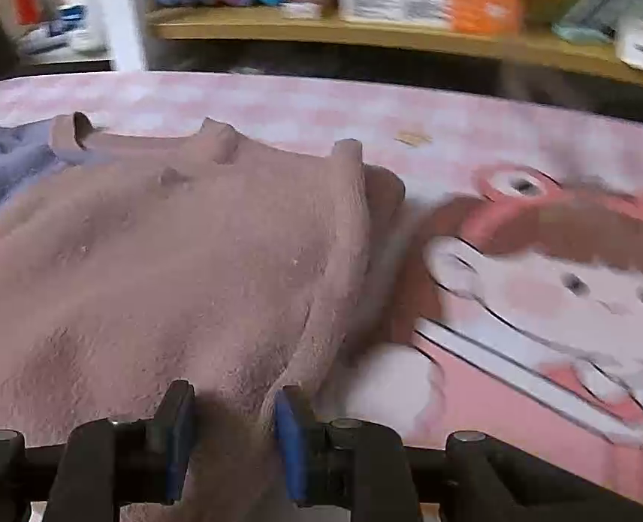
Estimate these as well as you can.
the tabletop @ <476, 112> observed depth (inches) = 14.8
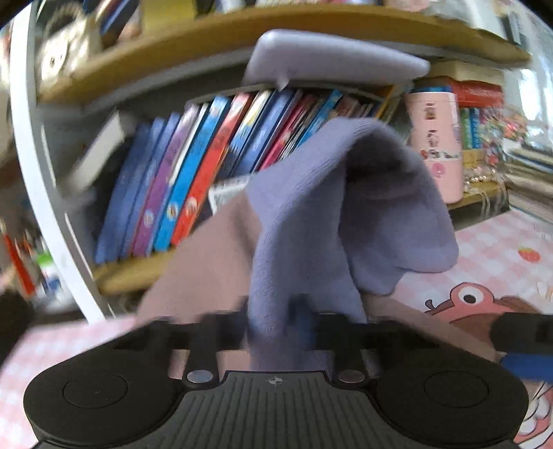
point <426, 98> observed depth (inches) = 10.6
